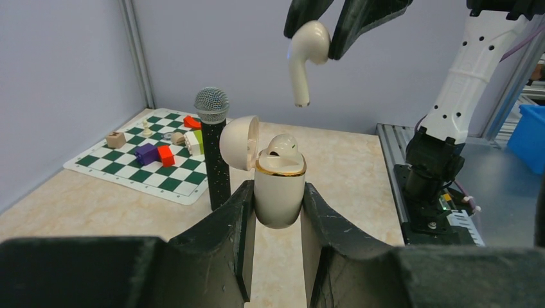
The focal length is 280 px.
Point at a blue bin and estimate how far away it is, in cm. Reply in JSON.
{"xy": [527, 141], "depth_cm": 66.8}
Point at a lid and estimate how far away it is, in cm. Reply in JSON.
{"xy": [239, 139], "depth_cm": 11.2}
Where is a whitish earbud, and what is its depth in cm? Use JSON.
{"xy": [309, 45], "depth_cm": 10.0}
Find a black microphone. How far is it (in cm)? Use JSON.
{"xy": [211, 99], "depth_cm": 39.2}
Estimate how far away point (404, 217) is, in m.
0.52
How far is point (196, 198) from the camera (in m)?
0.54
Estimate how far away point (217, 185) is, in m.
0.48
